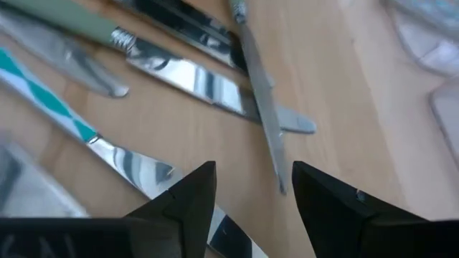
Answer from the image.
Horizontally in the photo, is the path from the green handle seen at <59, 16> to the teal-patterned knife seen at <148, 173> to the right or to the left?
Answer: right
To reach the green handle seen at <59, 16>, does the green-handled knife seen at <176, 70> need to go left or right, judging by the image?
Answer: left
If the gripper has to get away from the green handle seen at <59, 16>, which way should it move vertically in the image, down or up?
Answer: down
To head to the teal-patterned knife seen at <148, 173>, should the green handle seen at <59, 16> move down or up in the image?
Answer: down
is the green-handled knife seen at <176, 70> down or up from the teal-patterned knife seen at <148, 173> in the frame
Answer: up
